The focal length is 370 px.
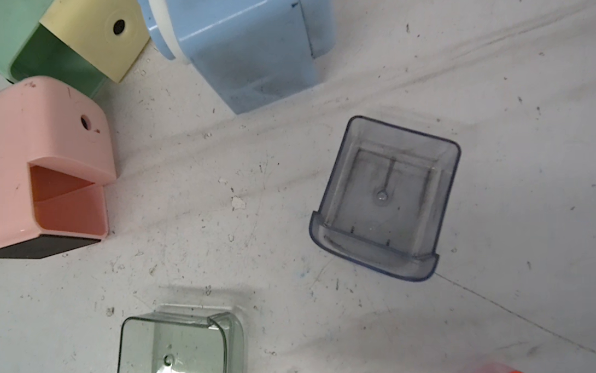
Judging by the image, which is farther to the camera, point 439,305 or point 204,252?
point 204,252

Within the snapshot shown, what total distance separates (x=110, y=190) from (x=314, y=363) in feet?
0.500

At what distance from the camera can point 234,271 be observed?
19.9cm

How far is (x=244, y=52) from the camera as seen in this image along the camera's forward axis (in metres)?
0.154

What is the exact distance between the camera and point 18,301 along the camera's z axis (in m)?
0.214

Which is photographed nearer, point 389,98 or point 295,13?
point 295,13

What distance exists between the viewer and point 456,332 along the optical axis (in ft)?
0.588

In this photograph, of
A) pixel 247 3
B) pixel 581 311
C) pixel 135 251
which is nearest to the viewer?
pixel 247 3

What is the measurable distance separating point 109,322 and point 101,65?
13.9 centimetres

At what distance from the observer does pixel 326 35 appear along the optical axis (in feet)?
0.538

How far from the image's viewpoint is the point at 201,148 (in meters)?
0.214

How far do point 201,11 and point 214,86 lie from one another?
0.118ft

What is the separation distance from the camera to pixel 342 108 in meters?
0.206

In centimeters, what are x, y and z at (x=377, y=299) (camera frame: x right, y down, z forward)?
(3.9, 5.3, 18.7)

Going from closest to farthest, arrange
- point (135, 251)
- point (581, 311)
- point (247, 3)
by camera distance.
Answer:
1. point (247, 3)
2. point (581, 311)
3. point (135, 251)

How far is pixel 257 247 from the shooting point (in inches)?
7.84

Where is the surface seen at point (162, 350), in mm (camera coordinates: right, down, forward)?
(-76, 85, 197)

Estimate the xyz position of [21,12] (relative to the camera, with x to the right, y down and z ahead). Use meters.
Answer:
(-0.144, -0.084, 0.181)

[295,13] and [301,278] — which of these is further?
[301,278]

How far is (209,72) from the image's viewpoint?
0.517ft

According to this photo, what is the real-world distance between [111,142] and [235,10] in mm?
132

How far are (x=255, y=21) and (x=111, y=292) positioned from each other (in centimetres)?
16.4
